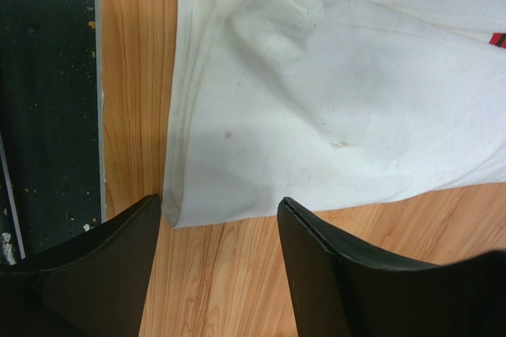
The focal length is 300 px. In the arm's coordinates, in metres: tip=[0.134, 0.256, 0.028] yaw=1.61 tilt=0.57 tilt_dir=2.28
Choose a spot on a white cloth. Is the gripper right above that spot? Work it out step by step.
White cloth: pixel (346, 106)
Where the gripper would land: (212, 195)
Offset right in the picture ≈ 0.082 m
Offset up in the picture ≈ 0.035 m
Picture right, in the arm's axes = (cos(yaw), sin(yaw)) = (cos(1.61), sin(1.61)) = (-0.039, 0.999)
Picture up, in the arm's axes = (-sin(yaw), cos(yaw)) = (-0.999, -0.039)
Move = offset right × picture right + offset up × picture up = 0.082 × (-0.039, 0.999) + 0.035 × (-0.999, -0.039) = (-0.038, 0.081) m
Goal = tip + move = (0.134, 0.256) + (-0.038, 0.081) = (0.096, 0.337) m
Distance to move = √((-0.038)² + 0.081²) = 0.089 m
Lined up (within 0.02 m)? 0.089 ≥ 0.02, so no
